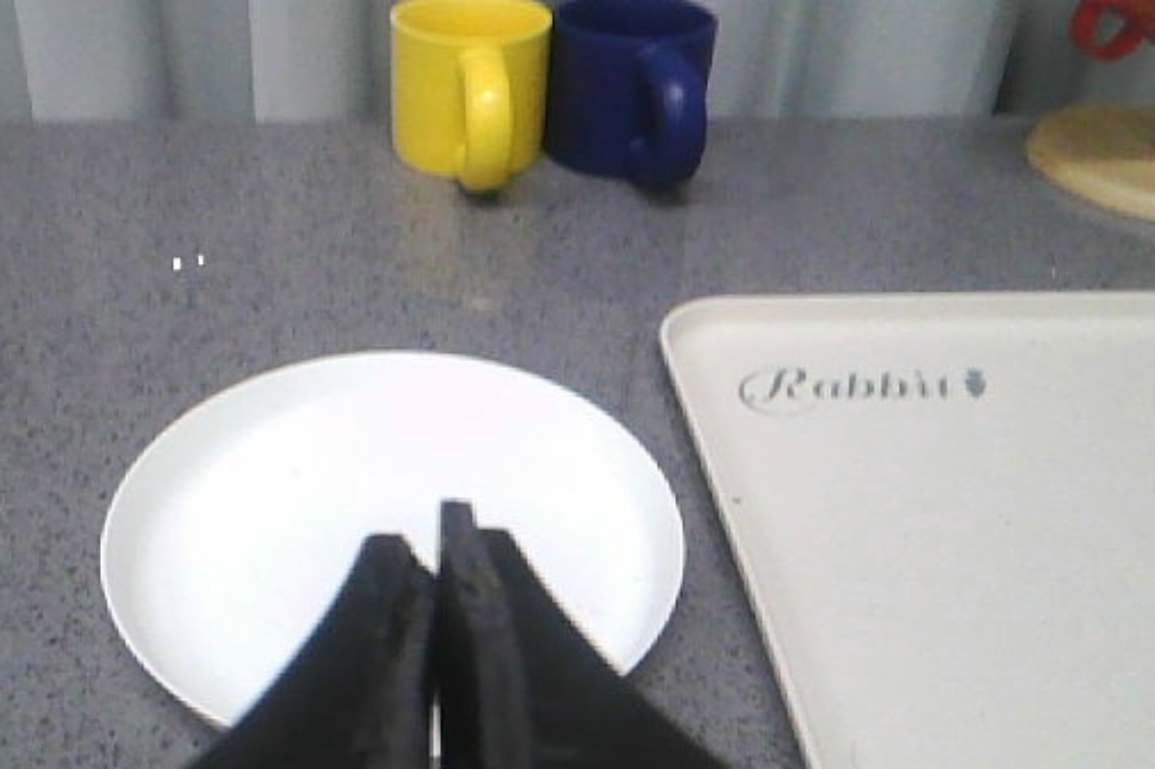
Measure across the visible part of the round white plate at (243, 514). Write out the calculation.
Real span: about 18.7 cm
Edges: (102, 562), (670, 489)
Span in the image = sqrt((670 - 102)^2 + (562 - 489)^2) = 573 px
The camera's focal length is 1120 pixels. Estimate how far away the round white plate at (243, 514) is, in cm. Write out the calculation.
Distance from the camera = focal length * real span / span in the image = 1120 * 18.7 / 573 = 36.6 cm
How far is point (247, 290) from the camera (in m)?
0.524
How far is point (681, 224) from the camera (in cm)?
57.9
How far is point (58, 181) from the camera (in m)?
0.623
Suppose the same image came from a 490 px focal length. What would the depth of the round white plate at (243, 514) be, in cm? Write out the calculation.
Distance from the camera = focal length * real span / span in the image = 490 * 18.7 / 573 = 16.0 cm
